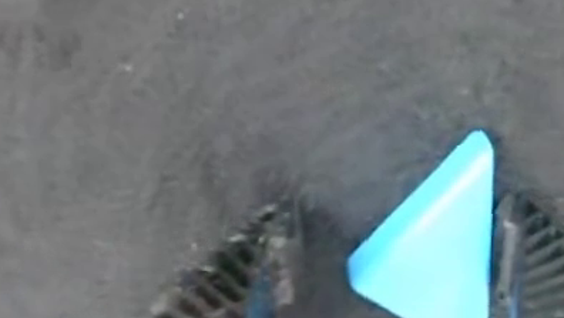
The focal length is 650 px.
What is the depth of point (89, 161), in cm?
10.3
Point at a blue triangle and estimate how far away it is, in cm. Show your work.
Pixel: (420, 265)
Opposite edges: (363, 243), (491, 247)
Apparent size = sqrt((491 - 363)**2 + (247 - 243)**2) = 128 px
Physical size ~ 2.4 cm
Depth = focal length * physical size / apparent size = 650 * 2.4 / 128 = 12.2 cm
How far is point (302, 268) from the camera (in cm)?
11.9
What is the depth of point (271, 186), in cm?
11.0
